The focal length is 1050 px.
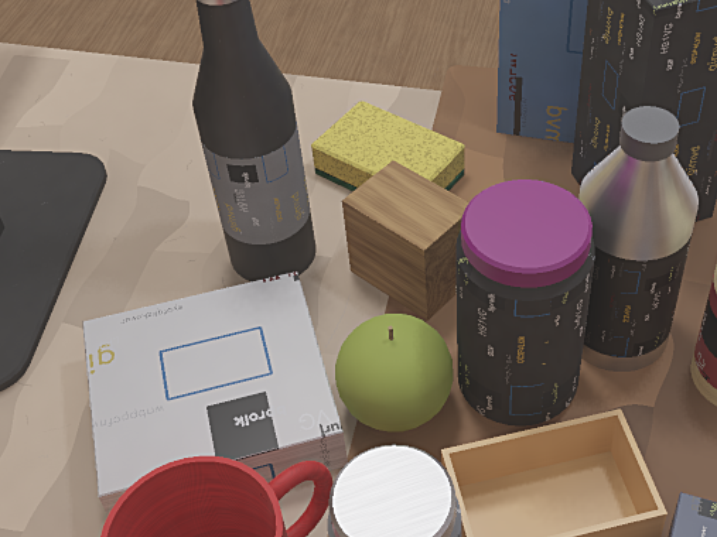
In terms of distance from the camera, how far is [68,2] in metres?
2.44

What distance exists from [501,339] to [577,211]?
0.265 ft

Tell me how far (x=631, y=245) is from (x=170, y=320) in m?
0.28

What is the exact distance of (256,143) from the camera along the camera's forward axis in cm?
63.1

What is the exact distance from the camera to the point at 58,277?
0.73 metres

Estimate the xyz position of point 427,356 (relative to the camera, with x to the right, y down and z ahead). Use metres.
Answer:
(0.040, 0.050, 0.599)

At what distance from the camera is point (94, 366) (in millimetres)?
641

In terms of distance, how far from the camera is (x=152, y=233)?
0.77 meters

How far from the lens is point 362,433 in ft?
2.09

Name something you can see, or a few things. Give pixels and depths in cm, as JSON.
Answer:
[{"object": "mug", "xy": [208, 533], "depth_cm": 58.3}, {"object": "jar", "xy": [396, 529], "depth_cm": 45.0}, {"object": "sponge", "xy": [383, 143], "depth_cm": 76.7}, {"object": "bottle", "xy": [248, 127], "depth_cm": 62.1}]

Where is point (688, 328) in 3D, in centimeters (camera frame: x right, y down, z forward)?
(21.3, 3.9, 67.0)

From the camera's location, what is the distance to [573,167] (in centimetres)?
76.5

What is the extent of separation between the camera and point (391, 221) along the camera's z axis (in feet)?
2.16
